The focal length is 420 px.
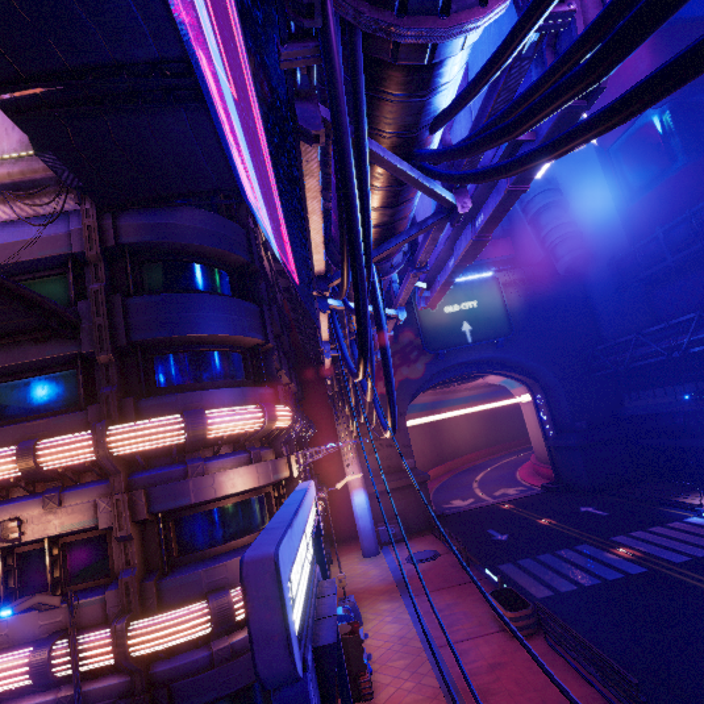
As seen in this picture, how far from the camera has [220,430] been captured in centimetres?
1162

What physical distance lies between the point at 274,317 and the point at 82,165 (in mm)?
12751

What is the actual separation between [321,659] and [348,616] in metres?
15.3

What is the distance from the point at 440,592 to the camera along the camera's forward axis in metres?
19.6

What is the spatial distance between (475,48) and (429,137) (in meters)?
2.58

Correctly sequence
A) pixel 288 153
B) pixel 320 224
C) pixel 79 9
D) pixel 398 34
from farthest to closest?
pixel 79 9
pixel 320 224
pixel 288 153
pixel 398 34

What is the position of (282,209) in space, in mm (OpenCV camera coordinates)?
(-1092, -2223, 6627)

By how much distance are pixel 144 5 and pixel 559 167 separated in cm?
3846

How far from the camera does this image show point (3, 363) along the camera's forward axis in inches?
456

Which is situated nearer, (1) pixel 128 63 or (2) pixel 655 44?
(1) pixel 128 63

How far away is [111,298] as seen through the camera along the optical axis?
39.1ft

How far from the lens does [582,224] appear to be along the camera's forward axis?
35.9 metres

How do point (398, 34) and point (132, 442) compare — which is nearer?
point (398, 34)

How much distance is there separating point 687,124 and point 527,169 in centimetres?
3696

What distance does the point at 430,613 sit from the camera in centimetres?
1766

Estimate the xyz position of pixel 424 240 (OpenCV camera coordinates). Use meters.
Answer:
(1.23, -1.89, 7.15)

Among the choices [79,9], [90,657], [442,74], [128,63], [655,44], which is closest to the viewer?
[442,74]

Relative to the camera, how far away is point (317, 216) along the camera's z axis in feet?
18.0

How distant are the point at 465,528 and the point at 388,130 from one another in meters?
30.9

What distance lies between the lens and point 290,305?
22.0m

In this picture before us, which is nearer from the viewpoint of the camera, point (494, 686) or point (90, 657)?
point (90, 657)

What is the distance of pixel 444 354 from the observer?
33916 mm

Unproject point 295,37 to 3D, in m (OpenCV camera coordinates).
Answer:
(-0.40, -2.25, 3.04)
